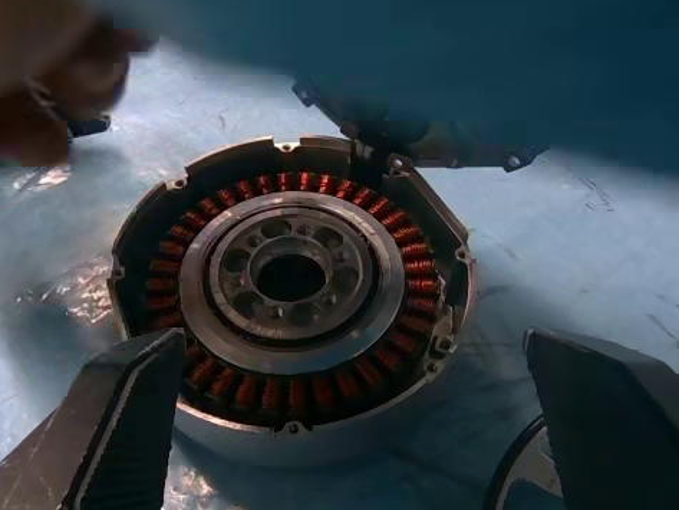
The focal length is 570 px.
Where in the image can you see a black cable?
(506,489)

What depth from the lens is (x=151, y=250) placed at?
162 millimetres

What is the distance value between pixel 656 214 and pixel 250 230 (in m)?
0.146

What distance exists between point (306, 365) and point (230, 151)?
0.074 meters

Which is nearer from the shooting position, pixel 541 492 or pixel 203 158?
pixel 541 492

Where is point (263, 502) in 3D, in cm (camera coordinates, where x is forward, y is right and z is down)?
(14.4, -2.0, 6.5)

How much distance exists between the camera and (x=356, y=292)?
149 millimetres

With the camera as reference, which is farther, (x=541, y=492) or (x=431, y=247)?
(x=431, y=247)

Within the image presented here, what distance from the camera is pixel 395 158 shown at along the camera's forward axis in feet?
0.540

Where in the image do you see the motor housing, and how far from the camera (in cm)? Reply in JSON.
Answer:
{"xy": [290, 295], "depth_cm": 16.0}

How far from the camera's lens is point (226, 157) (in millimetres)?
174

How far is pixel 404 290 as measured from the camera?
0.497 feet

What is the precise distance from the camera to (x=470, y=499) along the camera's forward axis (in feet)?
0.475

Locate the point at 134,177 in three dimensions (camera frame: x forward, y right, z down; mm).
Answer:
(215, -79, -30)

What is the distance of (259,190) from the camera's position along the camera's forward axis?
0.572ft

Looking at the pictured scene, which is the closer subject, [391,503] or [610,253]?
[391,503]

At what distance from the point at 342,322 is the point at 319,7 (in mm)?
88

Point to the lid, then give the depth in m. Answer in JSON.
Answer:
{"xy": [425, 138], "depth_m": 0.156}

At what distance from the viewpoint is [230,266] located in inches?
6.22

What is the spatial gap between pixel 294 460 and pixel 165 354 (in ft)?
0.194
